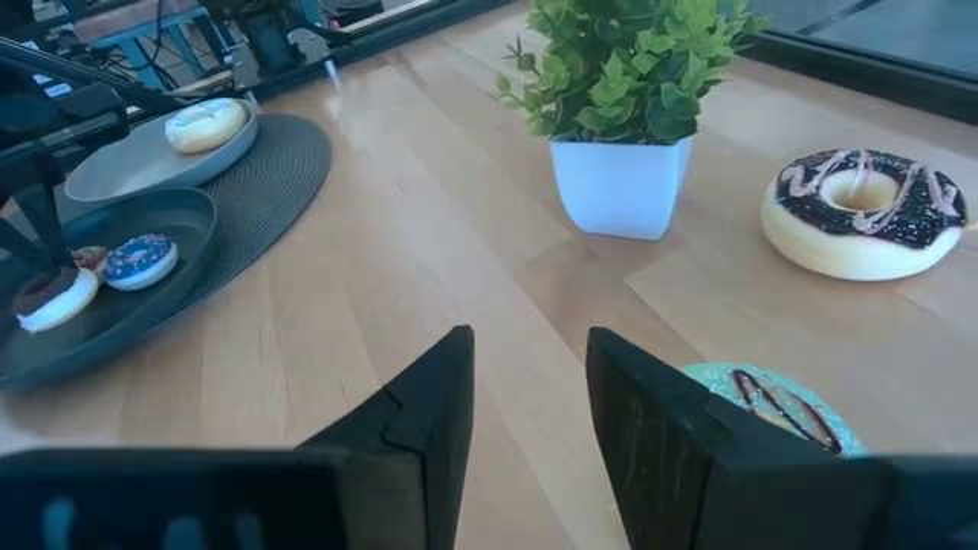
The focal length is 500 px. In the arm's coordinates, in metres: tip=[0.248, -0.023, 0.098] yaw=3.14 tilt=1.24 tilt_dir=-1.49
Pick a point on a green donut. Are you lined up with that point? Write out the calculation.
Green donut: at (772, 401)
Where the gripper would land if it went straight down: (590, 548)
Gap right in the picture ≈ 0.072 m
Gap up in the picture ≈ 0.031 m
Picture right, in the arm's axes = (cos(yaw), sin(yaw)) = (cos(3.14), sin(3.14)) = (-1.000, 0.002)
Picture up, in the arm's axes = (-sin(yaw), cos(yaw)) = (-0.002, -1.000)
Move = gap right × picture right + gap up × picture up = 0.072 × (-1.000, 0.002) + 0.031 × (-0.002, -1.000) = (-0.072, -0.031) m
New position = tip + move = (0.248, -0.023) + (-0.072, -0.031) = (0.176, -0.054) m
Distance to move = √((-0.072)² + (-0.031)²) = 0.078 m
Lined up (within 0.02 m)? 0.078 ≥ 0.02, so no
